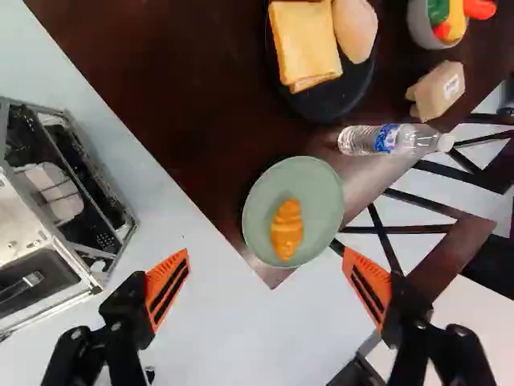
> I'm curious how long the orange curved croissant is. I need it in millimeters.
135 millimetres.
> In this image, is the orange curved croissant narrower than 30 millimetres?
No.
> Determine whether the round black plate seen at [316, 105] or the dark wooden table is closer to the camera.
The dark wooden table.
